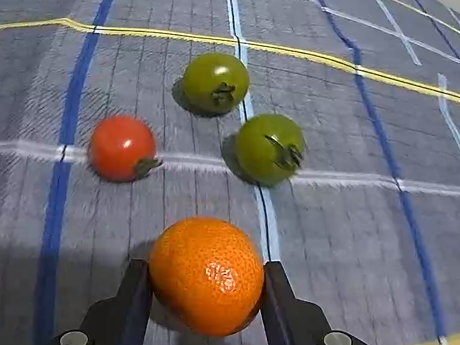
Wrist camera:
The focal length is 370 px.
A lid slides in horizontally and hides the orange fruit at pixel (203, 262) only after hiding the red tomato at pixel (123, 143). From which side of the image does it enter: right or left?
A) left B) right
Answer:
A
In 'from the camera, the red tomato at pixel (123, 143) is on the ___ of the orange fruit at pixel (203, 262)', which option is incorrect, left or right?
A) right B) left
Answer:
A
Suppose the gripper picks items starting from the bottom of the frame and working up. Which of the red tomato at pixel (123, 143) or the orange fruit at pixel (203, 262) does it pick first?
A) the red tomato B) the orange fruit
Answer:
B
